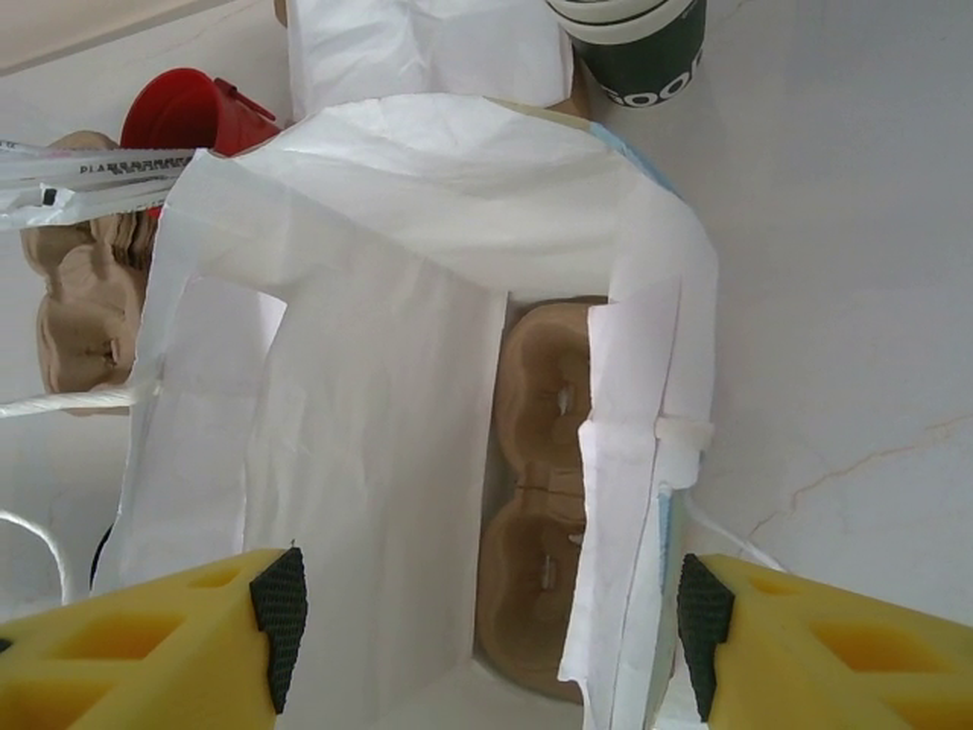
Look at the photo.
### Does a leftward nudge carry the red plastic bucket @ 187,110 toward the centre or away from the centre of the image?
away from the centre

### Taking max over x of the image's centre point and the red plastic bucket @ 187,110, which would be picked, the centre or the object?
the centre

